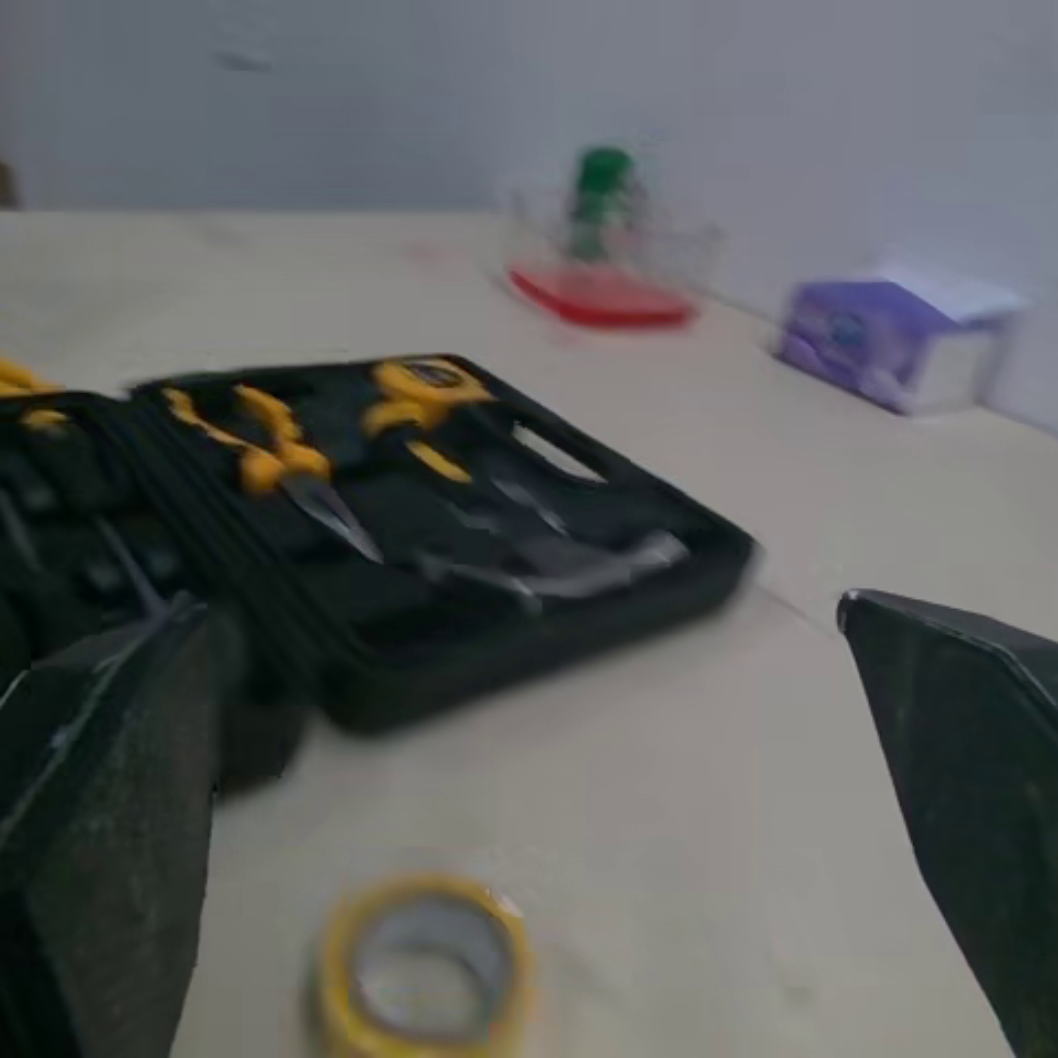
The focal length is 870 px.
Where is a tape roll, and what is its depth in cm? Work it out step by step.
Pixel: (424, 959)
Endpoints: (318, 966), (530, 966)
Span in the image = 530 - 318 = 212 px
True span ≈ 4.4 cm
Distance from the camera = focal length * true span / span in the image = 870 * 4.4 / 212 = 18.1 cm
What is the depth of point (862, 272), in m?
0.688
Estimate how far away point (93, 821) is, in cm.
6.2
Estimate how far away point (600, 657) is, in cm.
29.6
